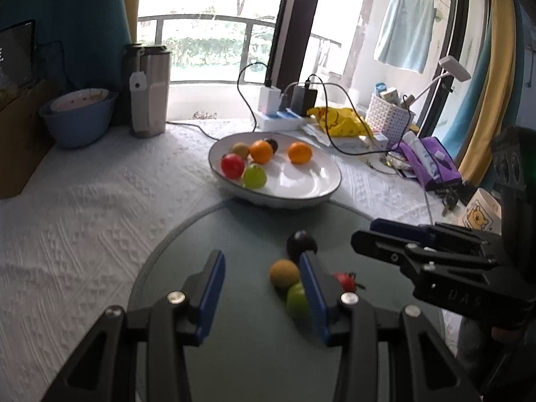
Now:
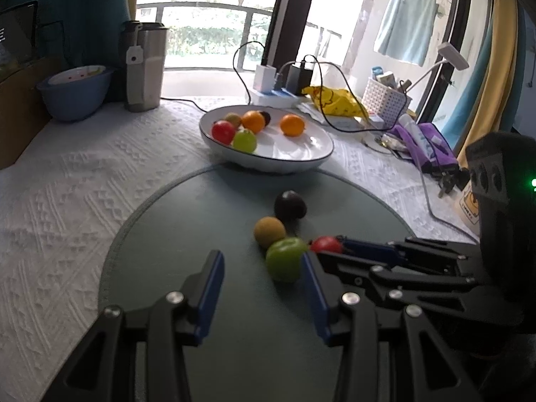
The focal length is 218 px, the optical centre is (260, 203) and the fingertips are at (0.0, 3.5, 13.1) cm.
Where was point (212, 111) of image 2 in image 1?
[220, 140]
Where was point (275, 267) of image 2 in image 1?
[294, 306]
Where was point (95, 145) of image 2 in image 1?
[103, 178]
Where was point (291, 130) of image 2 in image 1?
[298, 159]
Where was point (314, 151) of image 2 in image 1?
[322, 183]
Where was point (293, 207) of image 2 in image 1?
[305, 246]
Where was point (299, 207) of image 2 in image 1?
[310, 246]
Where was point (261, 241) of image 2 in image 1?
[276, 283]
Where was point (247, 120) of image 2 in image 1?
[255, 151]
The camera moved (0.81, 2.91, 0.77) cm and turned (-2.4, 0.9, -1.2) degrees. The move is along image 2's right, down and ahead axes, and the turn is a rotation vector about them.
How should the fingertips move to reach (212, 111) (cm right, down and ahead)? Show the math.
Same point in image 1: (220, 140)
Lens distortion: too large to triangulate
Estimated depth ≈ 28.8 cm
Right of the camera ≈ -6.8 cm
Down from the camera ≈ -13.1 cm
Offset = (right, down, depth) - fingertips = (-6.8, -13.1, 28.8) - (0.0, 3.5, 13.1) = (-6.8, -16.6, 15.7) cm
Would the fingertips close on that exact spot? no
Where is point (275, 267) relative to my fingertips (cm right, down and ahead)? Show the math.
Same point in image 1: (294, 306)
Lens distortion: too large to triangulate
Estimated depth ≈ 13.9 cm
Right of the camera = (x - centre x) * depth / focal length = (275 - 260) * 13.9 / 218 = 1.0 cm
Down from the camera = (y - centre y) * depth / focal length = (267 - 203) * 13.9 / 218 = 4.1 cm
Offset = (right, down, depth) - fingertips = (1.0, 4.1, 13.9) - (0.0, 3.5, 13.1) = (1.0, 0.6, 0.8) cm
Would the fingertips close on that exact spot? maybe
